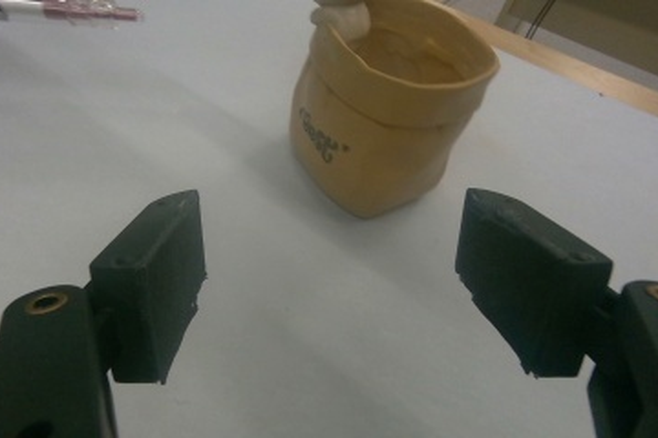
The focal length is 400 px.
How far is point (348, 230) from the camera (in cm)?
19.2
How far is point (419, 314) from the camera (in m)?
0.17
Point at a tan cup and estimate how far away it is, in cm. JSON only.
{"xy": [390, 88], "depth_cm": 14.1}
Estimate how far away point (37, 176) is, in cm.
18.8
